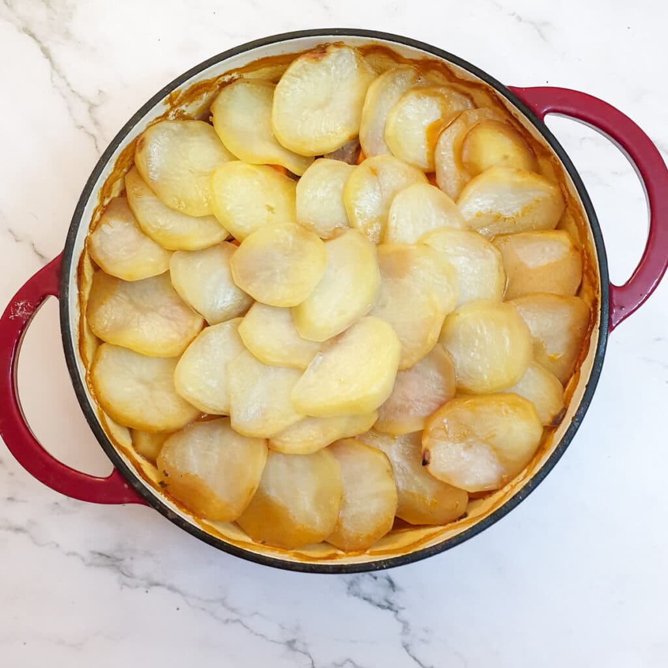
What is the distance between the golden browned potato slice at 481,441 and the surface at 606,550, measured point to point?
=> 13.4 cm
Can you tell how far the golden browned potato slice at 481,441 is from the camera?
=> 53.5 cm
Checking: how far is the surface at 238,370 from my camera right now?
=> 53.9 cm
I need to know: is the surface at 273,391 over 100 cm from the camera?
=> no
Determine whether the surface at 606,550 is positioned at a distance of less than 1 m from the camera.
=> yes
